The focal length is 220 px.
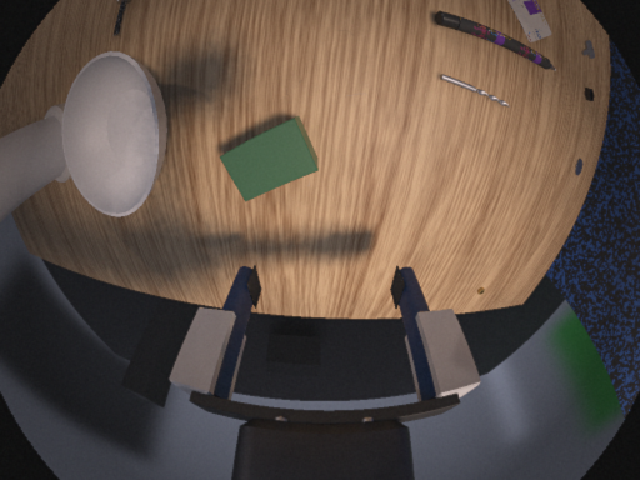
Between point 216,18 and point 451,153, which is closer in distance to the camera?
point 216,18

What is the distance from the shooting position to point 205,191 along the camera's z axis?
15.8cm

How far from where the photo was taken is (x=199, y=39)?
0.089 metres

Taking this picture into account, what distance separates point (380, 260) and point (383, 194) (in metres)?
0.067

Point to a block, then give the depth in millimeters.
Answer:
(271, 159), 117 millimeters

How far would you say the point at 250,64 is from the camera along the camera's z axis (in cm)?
10.6

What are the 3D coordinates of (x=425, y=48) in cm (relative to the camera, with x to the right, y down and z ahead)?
(7.2, -13.1, 9.7)

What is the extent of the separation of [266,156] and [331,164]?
0.169 feet

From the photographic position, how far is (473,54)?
0.303 feet

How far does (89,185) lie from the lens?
0.112 m

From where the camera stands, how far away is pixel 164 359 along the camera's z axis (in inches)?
35.23

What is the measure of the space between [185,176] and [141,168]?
0.044m

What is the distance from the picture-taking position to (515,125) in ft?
0.391

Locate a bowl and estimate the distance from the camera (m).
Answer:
(115,134), 0.116 m

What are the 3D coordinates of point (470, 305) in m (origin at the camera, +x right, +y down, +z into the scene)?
(0.216, 0.094, 0.255)

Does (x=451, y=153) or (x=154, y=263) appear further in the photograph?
(x=154, y=263)

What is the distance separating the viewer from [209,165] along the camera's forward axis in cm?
14.6

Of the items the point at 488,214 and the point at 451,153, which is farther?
the point at 488,214

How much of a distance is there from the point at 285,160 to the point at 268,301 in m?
0.167
